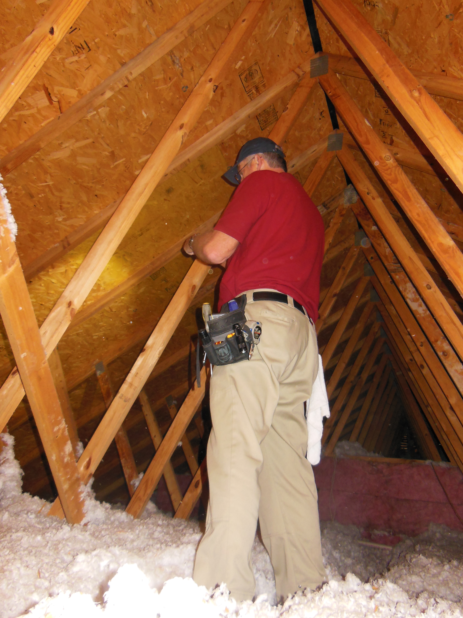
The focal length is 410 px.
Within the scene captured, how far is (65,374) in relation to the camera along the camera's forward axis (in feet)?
11.0

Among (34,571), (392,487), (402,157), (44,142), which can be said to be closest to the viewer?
(34,571)

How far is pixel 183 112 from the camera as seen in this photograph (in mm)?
2107

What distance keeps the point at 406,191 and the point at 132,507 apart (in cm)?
251

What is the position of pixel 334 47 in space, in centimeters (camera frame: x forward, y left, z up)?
(258, -64, 164)

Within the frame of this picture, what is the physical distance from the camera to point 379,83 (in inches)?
63.6

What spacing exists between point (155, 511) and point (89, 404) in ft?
3.86

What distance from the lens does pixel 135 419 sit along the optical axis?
4.68 metres

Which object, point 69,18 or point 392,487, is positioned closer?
point 69,18

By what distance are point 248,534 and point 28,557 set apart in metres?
0.78

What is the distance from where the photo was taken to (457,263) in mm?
1809

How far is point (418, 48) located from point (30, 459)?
4.28m

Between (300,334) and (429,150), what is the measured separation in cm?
92

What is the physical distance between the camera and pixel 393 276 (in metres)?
3.53

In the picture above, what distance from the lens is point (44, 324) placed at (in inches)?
68.4

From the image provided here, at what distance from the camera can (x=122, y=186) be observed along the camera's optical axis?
2393mm

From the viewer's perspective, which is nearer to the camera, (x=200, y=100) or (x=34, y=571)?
(x=34, y=571)

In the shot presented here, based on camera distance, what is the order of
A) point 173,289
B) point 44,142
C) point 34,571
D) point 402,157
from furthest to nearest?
1. point 173,289
2. point 402,157
3. point 44,142
4. point 34,571

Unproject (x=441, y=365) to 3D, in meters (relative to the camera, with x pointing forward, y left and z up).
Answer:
(3.46, -1.77, -0.48)

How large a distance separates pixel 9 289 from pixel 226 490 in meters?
1.00

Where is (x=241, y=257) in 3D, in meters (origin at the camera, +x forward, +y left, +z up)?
(1.68, -0.04, 0.21)

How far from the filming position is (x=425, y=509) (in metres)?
3.69

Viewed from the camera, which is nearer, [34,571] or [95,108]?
[34,571]
